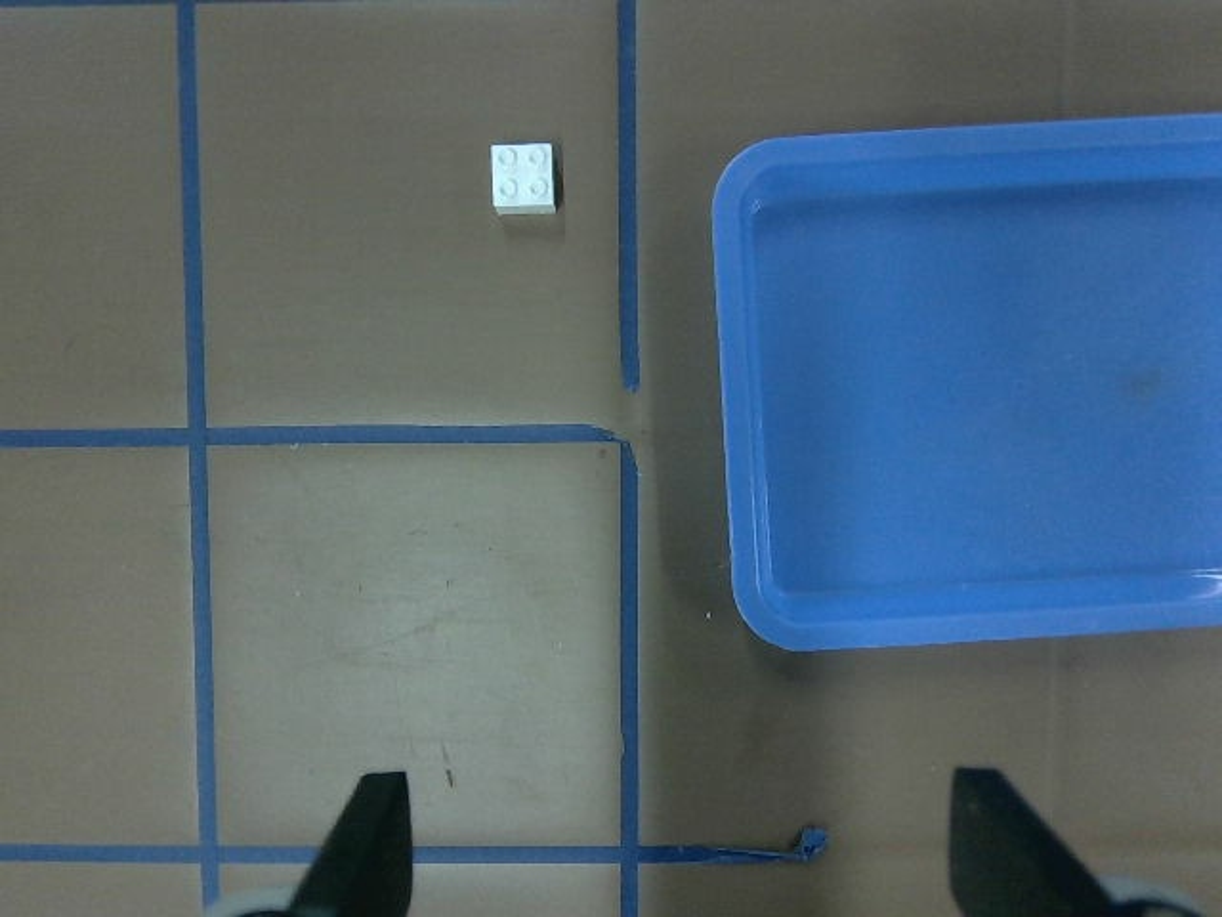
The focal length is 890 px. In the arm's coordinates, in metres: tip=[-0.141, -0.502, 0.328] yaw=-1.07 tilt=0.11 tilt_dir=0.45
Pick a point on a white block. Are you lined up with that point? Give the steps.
White block: pixel (524, 167)
Going straight down, the gripper lands at: (640, 560)
Error right in the image ≈ -0.058 m
Error up in the image ≈ 0.212 m
Image right, in the arm's axes = (cos(yaw), sin(yaw)) = (cos(-1.07), sin(-1.07)) = (0.480, -0.877)
Image up, in the arm's axes = (-sin(yaw), cos(yaw)) = (0.877, 0.480)
Move = error right × image right + error up × image up = -0.058 × (0.480, -0.877) + 0.212 × (0.877, 0.480) = (0.158, 0.153) m
Goal = tip + move = (-0.141, -0.502) + (0.158, 0.153) = (0.017, -0.349) m
Distance to move = √(0.158² + 0.153²) = 0.220 m
Lined up (within 0.02 m)? 0.220 ≥ 0.02, so no
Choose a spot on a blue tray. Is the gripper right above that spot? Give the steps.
Blue tray: pixel (969, 316)
Going straight down, the gripper lands at: (640, 560)
Error right in the image ≈ 0.183 m
Error up in the image ≈ 0.132 m
Image right, in the arm's axes = (cos(yaw), sin(yaw)) = (cos(-1.07), sin(-1.07)) = (0.480, -0.877)
Image up, in the arm's axes = (-sin(yaw), cos(yaw)) = (0.877, 0.480)
Move = error right × image right + error up × image up = 0.183 × (0.480, -0.877) + 0.132 × (0.877, 0.480) = (0.204, -0.097) m
Goal = tip + move = (-0.141, -0.502) + (0.204, -0.097) = (0.063, -0.599) m
Distance to move = √(0.204² + (-0.097)²) = 0.226 m
Lined up (within 0.02 m)? 0.226 ≥ 0.02, so no
